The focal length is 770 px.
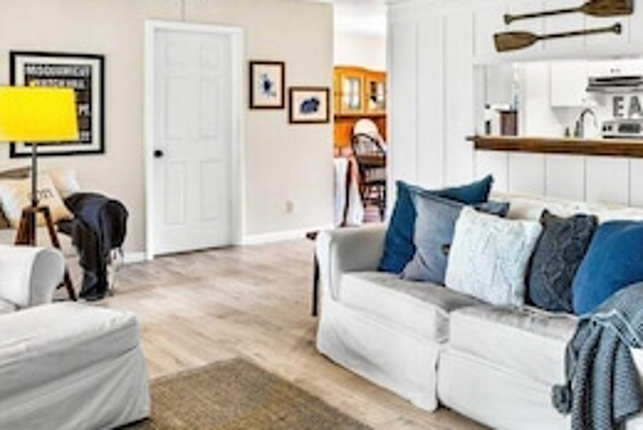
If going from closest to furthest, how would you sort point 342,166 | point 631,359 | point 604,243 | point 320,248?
point 631,359 < point 604,243 < point 320,248 < point 342,166

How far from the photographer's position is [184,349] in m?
4.46

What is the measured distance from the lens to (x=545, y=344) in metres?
2.77

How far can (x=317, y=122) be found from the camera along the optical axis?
791 centimetres

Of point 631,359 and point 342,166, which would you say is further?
point 342,166

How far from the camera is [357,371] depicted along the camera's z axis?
3.88 m

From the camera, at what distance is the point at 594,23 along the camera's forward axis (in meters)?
4.82

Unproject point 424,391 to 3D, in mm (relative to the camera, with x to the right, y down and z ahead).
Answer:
(457, 751, 3394)

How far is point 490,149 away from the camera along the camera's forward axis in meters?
5.68

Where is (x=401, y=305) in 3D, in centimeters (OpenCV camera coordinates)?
(37, 40, 351)

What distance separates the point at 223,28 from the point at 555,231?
187 inches

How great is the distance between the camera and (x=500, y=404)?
9.86 feet

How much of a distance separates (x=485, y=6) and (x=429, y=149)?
130cm

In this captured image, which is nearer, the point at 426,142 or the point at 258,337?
the point at 258,337

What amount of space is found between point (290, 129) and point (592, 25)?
361cm

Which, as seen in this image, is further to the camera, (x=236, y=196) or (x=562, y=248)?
(x=236, y=196)

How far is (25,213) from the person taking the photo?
5.34 metres

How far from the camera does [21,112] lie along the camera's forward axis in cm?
477

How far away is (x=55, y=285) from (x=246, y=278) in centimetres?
221

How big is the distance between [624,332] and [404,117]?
433cm

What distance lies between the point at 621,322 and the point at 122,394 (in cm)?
201

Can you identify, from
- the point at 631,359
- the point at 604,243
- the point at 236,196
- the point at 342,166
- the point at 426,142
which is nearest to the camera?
the point at 631,359

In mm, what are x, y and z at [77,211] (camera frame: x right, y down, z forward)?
(-1655, -64, 5969)
